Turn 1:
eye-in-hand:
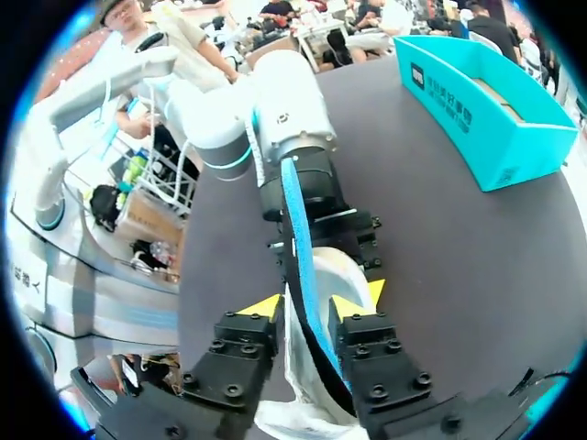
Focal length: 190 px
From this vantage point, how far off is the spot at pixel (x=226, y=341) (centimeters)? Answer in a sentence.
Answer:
In this image, the depth of the spot at pixel (x=226, y=341) is roughly 6.8 centimeters.
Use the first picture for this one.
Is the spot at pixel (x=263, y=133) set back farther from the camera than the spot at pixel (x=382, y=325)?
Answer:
Yes.
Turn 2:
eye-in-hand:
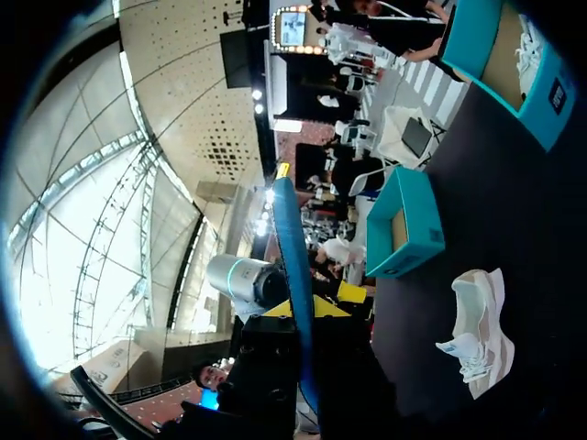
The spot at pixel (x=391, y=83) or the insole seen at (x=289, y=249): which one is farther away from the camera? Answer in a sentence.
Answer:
Given the spot at pixel (x=391, y=83) and the insole seen at (x=289, y=249), the farther one from the lens is the spot at pixel (x=391, y=83).
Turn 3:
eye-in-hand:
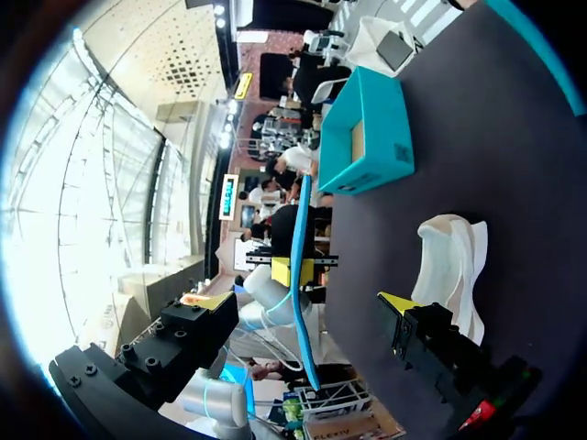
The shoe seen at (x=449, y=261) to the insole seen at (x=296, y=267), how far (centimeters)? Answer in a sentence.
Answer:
The 3D distance between the shoe seen at (x=449, y=261) and the insole seen at (x=296, y=267) comes to 22.7 centimeters.
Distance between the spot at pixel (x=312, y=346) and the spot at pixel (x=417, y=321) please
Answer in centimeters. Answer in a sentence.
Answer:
Between the spot at pixel (x=312, y=346) and the spot at pixel (x=417, y=321), the distance is 106.2 centimeters.
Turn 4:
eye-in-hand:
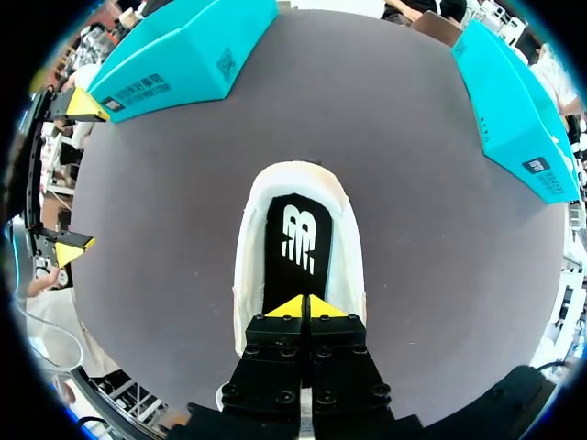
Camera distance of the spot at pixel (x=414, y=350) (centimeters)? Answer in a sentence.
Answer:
The spot at pixel (x=414, y=350) appears at a camera distance of 19.6 centimeters.
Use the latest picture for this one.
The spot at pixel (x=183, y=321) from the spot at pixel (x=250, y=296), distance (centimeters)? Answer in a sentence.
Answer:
The distance from the spot at pixel (x=183, y=321) to the spot at pixel (x=250, y=296) is 19.1 centimeters.
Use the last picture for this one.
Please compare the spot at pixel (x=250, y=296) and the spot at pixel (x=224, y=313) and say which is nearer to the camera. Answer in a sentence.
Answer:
The spot at pixel (x=250, y=296) and the spot at pixel (x=224, y=313) differ in depth, and the closer of them is the spot at pixel (x=250, y=296).
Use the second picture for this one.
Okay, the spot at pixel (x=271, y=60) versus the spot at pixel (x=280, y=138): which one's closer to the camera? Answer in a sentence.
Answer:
Between the spot at pixel (x=271, y=60) and the spot at pixel (x=280, y=138), the one that comes first in depth is the spot at pixel (x=271, y=60).
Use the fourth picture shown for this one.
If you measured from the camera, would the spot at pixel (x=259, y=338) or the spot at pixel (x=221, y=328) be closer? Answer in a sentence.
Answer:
Looking at the spot at pixel (x=259, y=338) and the spot at pixel (x=221, y=328), the camera sits closer to the spot at pixel (x=259, y=338).
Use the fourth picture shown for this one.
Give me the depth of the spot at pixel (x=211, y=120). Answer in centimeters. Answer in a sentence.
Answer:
The picture puts the spot at pixel (x=211, y=120) at a depth of 21.8 centimeters.
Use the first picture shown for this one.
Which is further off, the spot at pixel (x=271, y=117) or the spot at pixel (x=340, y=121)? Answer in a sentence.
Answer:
Between the spot at pixel (x=271, y=117) and the spot at pixel (x=340, y=121), the greater distance from the camera belongs to the spot at pixel (x=340, y=121).
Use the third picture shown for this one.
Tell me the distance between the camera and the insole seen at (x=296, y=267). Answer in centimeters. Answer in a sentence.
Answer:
From the look of it, the insole seen at (x=296, y=267) is 16.9 centimeters from the camera.
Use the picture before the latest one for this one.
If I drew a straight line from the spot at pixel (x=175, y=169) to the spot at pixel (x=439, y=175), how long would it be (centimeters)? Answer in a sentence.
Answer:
The real-world distance between the spot at pixel (x=175, y=169) and the spot at pixel (x=439, y=175) is approximately 683.4 centimeters.
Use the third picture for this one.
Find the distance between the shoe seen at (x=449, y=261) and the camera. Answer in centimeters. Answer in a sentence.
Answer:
The picture puts the shoe seen at (x=449, y=261) at a depth of 22.5 centimeters.
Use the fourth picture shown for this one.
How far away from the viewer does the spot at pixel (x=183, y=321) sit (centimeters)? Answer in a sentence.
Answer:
The distance between the camera and the spot at pixel (x=183, y=321) comes out to 21.1 centimeters.
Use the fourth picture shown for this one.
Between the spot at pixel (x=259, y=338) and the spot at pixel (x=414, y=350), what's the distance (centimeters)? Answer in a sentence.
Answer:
distance from the spot at pixel (x=259, y=338) to the spot at pixel (x=414, y=350) is roughly 24.4 centimeters
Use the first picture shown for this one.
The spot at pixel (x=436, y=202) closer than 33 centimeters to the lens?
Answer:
Yes.
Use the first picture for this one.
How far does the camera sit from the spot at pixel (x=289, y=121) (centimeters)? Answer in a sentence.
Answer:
The spot at pixel (x=289, y=121) sits 19.2 centimeters from the camera.
